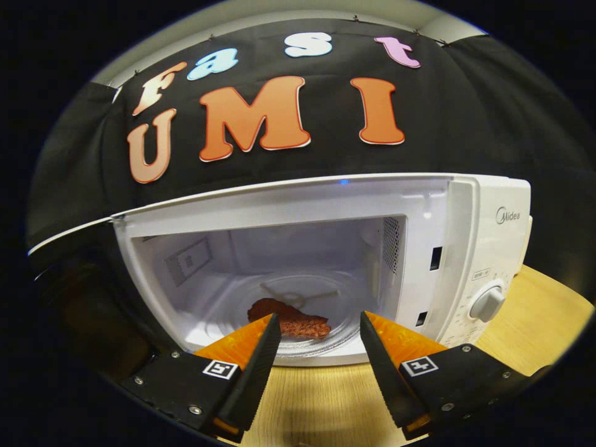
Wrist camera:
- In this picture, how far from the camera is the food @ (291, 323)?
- Roughly 24 centimetres.
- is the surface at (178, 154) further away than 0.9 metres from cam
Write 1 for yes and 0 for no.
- 0
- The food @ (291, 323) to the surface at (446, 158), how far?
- Roughly 70 centimetres.
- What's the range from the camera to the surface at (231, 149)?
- Roughly 53 centimetres.
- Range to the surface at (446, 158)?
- Roughly 49 centimetres.
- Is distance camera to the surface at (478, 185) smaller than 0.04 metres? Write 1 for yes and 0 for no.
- 0
